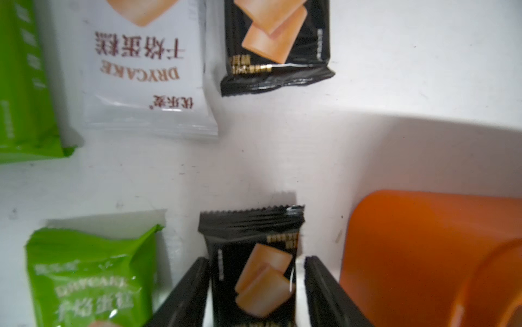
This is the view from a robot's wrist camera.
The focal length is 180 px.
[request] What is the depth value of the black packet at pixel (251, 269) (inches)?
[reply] ~3.4 in.
